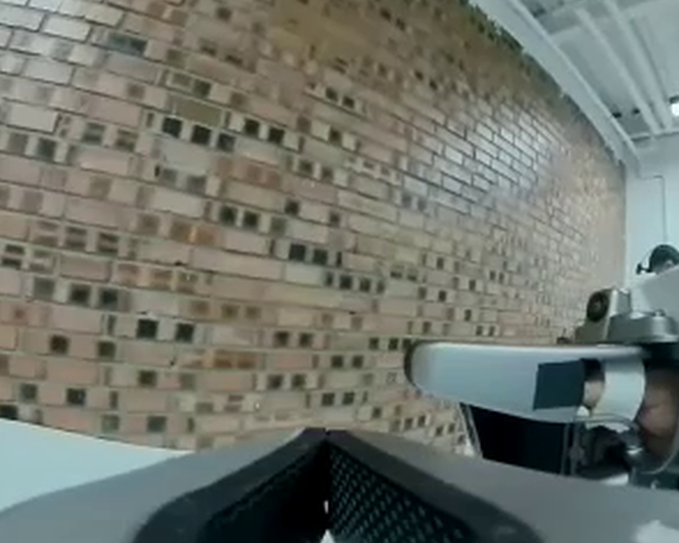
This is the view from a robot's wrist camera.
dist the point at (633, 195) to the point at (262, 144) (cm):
341
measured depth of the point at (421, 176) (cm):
119
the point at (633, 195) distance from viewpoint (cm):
264
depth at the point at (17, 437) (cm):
54
